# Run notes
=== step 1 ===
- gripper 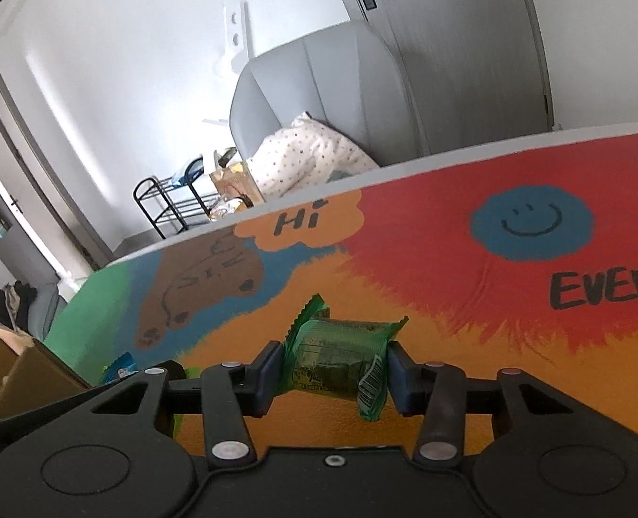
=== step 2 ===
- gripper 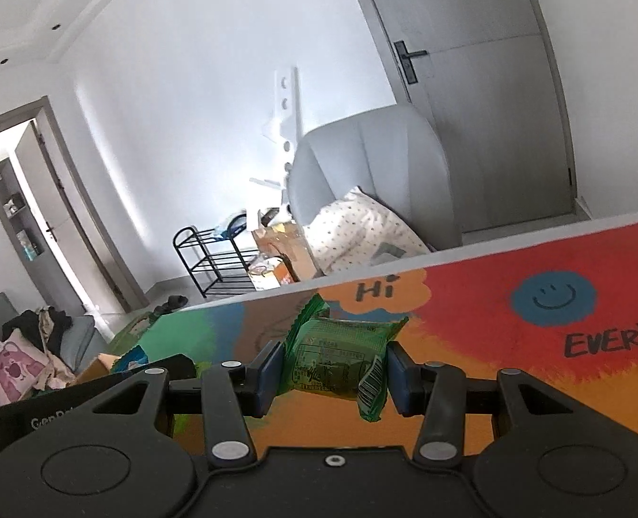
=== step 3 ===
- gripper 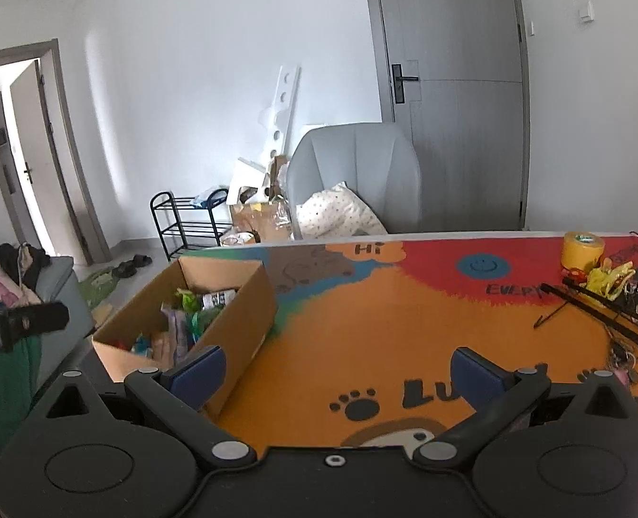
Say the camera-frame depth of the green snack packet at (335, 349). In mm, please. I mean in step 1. about 127mm
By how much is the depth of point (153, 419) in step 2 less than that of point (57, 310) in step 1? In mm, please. 1284mm
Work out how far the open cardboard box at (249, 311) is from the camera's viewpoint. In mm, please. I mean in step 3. about 424mm
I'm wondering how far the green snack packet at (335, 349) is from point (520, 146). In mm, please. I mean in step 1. about 301mm
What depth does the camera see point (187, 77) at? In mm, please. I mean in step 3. about 2042mm
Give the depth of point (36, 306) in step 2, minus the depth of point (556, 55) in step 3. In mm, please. 741mm
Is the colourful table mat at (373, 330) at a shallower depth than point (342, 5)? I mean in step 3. yes
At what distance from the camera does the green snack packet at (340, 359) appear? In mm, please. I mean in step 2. about 125mm
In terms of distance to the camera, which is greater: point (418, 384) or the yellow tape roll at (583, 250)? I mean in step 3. the yellow tape roll at (583, 250)
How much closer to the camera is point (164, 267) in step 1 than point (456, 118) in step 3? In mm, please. 1390mm
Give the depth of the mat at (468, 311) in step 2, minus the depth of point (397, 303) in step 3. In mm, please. -166mm
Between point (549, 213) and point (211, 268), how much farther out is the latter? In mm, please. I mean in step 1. about 137mm
